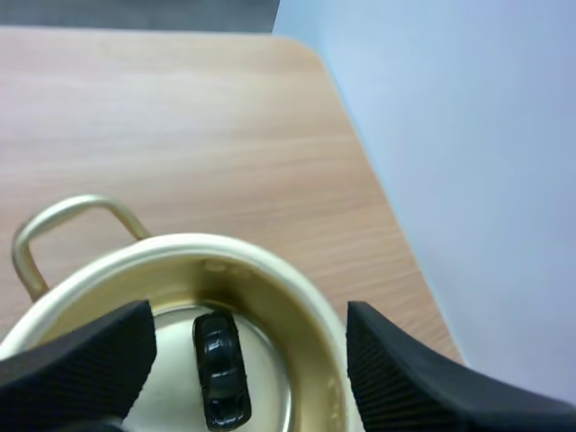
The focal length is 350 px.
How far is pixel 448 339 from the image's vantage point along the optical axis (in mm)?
274

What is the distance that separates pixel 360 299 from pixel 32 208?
0.24 metres

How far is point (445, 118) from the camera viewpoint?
0.814 ft

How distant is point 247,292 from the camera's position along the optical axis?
205 millimetres

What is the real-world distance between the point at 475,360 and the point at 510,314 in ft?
0.18

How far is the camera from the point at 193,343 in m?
0.22

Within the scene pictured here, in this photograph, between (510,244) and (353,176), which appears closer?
(510,244)

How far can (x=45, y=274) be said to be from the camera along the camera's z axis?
220 millimetres

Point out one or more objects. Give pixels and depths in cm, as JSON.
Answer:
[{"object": "car", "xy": [221, 369], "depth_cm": 18.6}, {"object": "pot", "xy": [270, 269], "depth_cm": 18.9}]

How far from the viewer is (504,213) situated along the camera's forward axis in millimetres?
217

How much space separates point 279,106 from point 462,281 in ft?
0.73

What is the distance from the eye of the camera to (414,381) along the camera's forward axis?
67 millimetres

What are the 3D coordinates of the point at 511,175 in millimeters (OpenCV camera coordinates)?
(134, -27, 209)

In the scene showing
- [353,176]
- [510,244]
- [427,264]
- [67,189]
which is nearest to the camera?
[510,244]

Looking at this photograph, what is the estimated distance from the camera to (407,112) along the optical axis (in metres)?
0.28

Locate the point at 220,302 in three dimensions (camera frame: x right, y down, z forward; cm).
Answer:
(-4.5, 5.3, 22.3)

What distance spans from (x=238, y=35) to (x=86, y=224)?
0.829 feet

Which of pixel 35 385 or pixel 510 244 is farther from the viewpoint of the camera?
pixel 510 244
